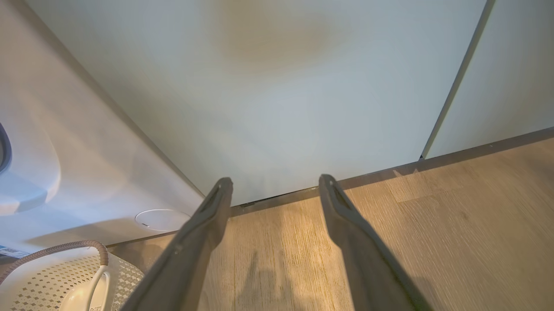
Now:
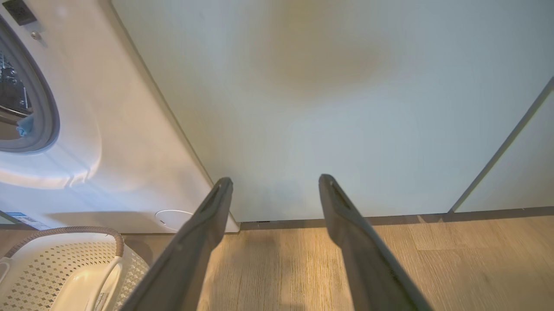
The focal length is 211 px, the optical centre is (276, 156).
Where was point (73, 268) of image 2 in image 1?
[66, 289]
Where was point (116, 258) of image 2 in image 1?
[101, 267]
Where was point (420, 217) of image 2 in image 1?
[395, 171]
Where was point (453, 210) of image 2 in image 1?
[423, 156]
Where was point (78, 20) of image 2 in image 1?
out of view
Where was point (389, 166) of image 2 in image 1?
[351, 124]
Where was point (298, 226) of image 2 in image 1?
[282, 203]
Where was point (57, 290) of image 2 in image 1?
out of view
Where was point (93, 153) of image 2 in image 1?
[50, 167]
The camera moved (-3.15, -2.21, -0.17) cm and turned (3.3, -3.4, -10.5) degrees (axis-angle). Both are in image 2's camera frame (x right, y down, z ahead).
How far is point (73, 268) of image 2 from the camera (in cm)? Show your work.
Match in image 1: (66, 289)
Lens distortion: too large to triangulate
Depth ≈ 49.1 cm
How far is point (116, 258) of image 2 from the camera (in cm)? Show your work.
Match in image 1: (101, 267)
Lens distortion: too large to triangulate
Depth ≈ 34.9 cm
